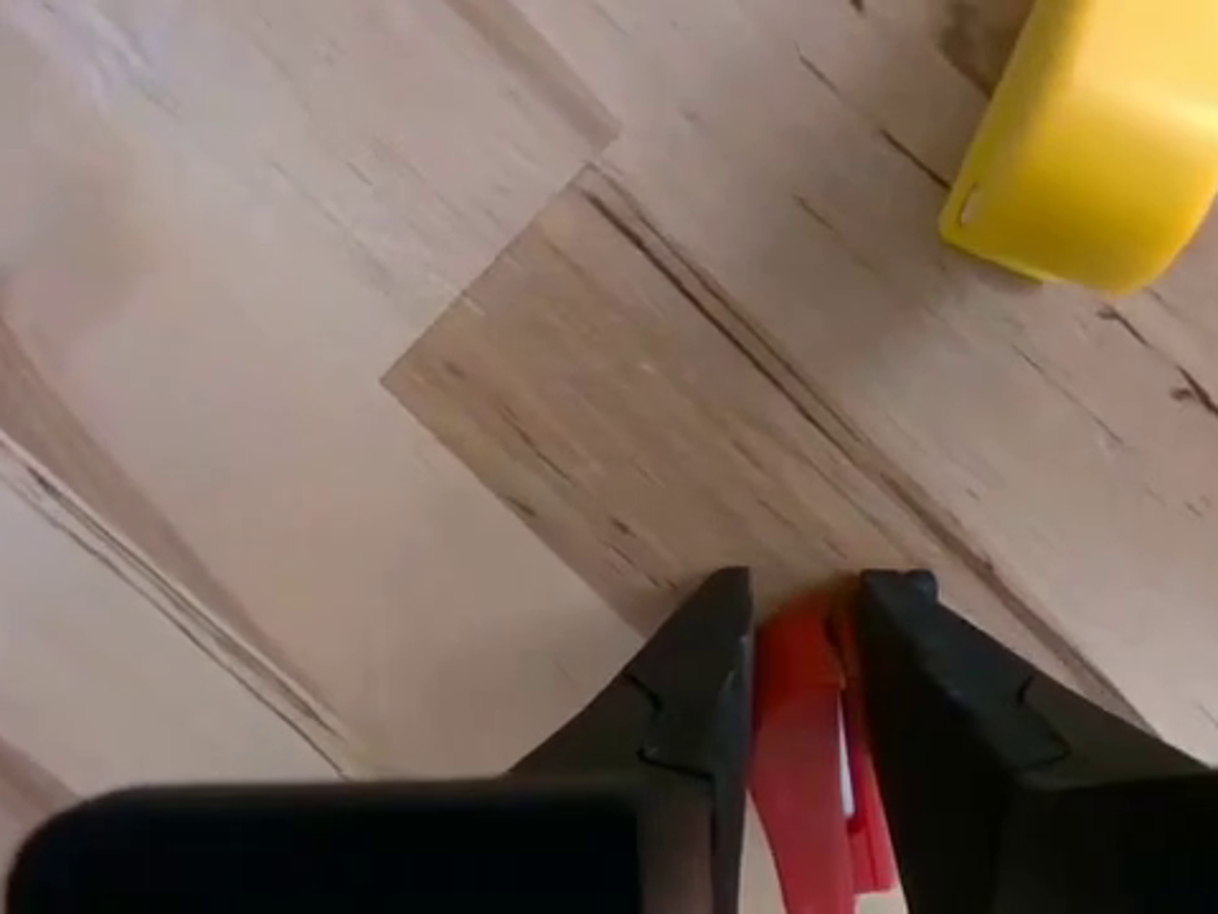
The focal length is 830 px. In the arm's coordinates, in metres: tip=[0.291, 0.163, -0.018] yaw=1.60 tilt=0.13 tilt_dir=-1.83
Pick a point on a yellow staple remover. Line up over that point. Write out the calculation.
Yellow staple remover: pixel (1107, 133)
Where the gripper would land: (810, 602)
Gap right in the image ≈ 0.025 m
Gap up in the image ≈ 0.056 m
Image right, in the arm's axes = (cos(yaw), sin(yaw)) = (cos(1.60), sin(1.60)) = (-0.029, 1.000)
Image up, in the arm's axes = (-sin(yaw), cos(yaw)) = (-1.000, -0.029)
Move = gap right * image right + gap up * image up = 0.025 * (-0.029, 1.000) + 0.056 * (-1.000, -0.029) = (-0.057, 0.023) m
Goal = tip + move = (0.291, 0.163) + (-0.057, 0.023) = (0.234, 0.186) m
Length of the move = sqrt((-0.057)^2 + 0.023^2) = 0.061 m
Lined up before moving (within 0.02 m)? 0.061 >= 0.02, so no
